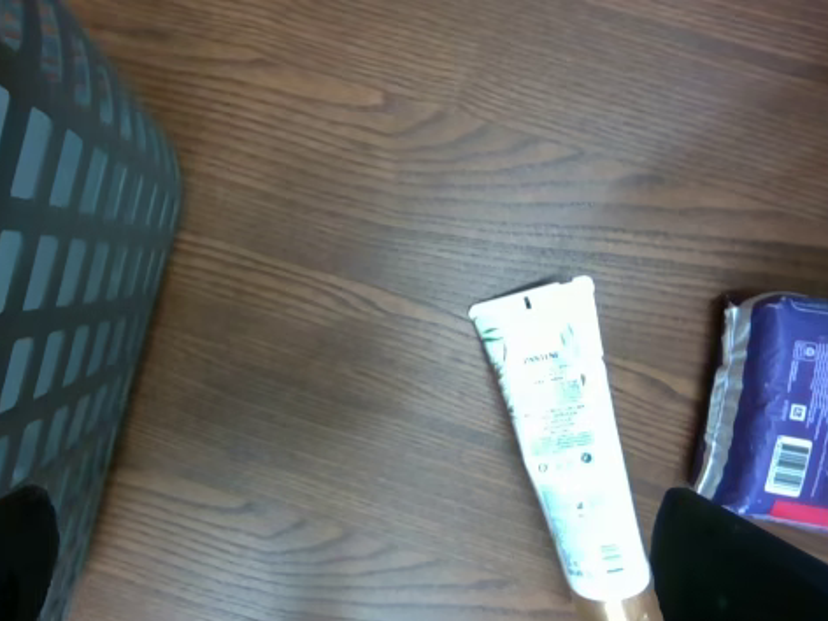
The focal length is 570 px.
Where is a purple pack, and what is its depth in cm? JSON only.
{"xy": [816, 413], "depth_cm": 31.2}
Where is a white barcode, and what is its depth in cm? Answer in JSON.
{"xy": [785, 460], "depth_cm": 31.6}
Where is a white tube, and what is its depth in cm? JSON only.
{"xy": [562, 446], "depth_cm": 33.7}
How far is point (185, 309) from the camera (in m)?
0.383
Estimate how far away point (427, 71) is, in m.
0.367
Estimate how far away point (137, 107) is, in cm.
25.7
